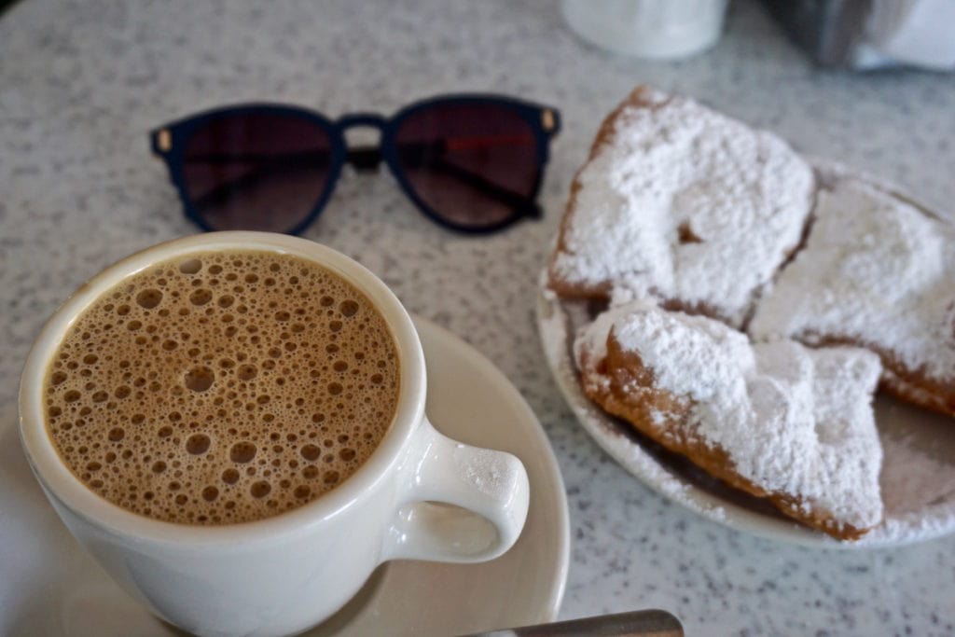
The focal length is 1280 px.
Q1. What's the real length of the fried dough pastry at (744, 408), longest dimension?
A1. 9.1 cm.

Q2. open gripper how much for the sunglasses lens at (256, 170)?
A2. 5.1 cm.

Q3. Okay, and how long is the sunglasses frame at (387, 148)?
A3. 13.8 cm.

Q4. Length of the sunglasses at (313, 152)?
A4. 13.3 cm.

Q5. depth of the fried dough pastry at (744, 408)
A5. 35.1 cm.

